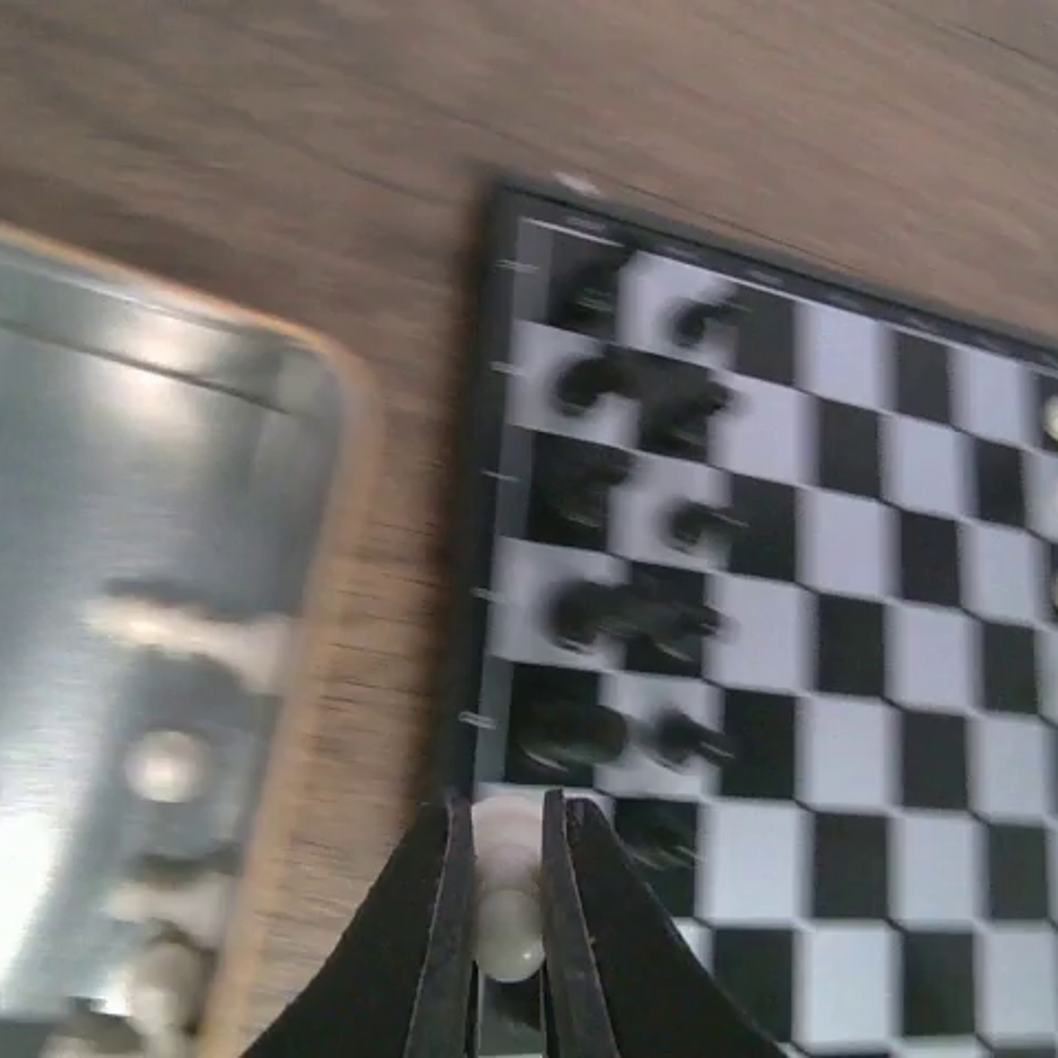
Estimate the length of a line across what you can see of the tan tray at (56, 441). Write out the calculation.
Actual size ~ 16.0 cm
Opposite edges: (83, 254), (83, 999)
Size in pixels = 999 - 254 = 745 px
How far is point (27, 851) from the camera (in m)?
0.19
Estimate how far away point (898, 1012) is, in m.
0.24
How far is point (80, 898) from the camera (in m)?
0.19
